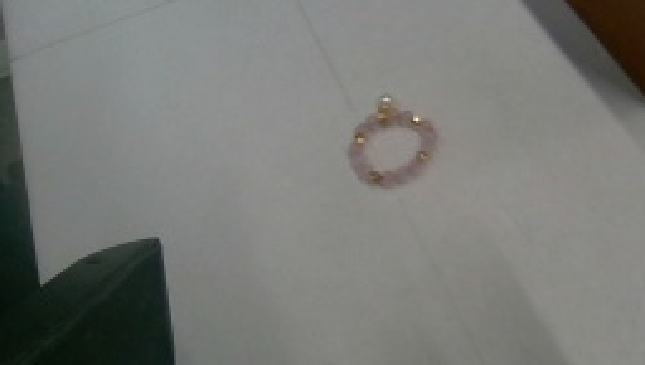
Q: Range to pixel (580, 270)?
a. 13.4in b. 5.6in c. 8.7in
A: b. 5.6in
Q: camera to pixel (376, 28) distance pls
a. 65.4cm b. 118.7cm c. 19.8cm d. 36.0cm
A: c. 19.8cm
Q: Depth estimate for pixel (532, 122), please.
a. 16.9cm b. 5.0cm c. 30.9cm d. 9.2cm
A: a. 16.9cm
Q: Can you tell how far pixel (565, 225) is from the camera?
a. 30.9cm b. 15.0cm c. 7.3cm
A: b. 15.0cm
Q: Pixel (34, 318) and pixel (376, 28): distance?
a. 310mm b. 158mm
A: b. 158mm
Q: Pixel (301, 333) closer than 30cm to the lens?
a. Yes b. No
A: a. Yes
